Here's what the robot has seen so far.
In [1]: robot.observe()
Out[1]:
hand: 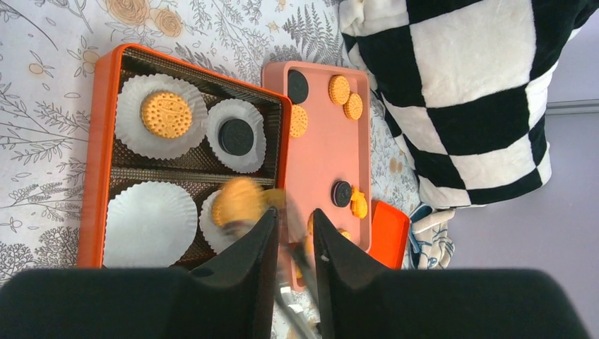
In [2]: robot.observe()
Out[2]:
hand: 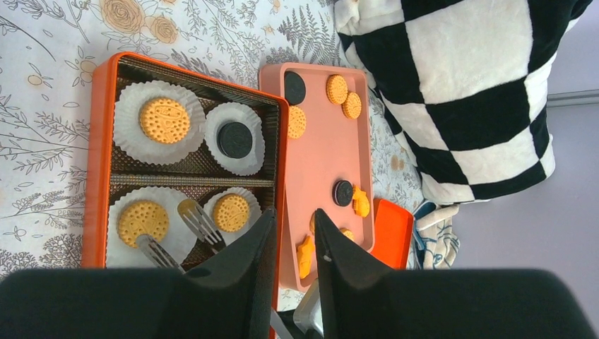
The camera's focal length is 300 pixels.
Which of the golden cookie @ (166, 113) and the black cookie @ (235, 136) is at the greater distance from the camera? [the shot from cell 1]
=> The black cookie.
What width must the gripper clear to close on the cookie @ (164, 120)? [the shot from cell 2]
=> Approx. 49 mm.
